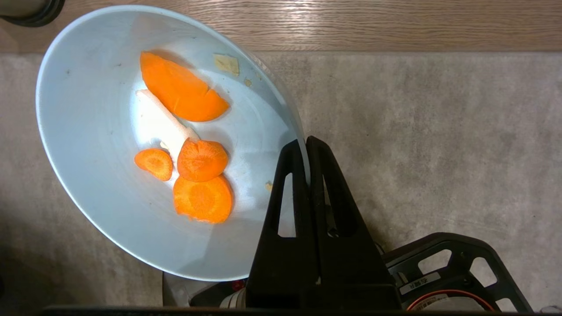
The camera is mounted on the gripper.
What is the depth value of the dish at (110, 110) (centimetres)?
13.9 cm
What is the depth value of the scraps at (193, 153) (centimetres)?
14.0 cm
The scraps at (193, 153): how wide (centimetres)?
2.4 cm
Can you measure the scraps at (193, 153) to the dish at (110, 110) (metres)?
0.046 m
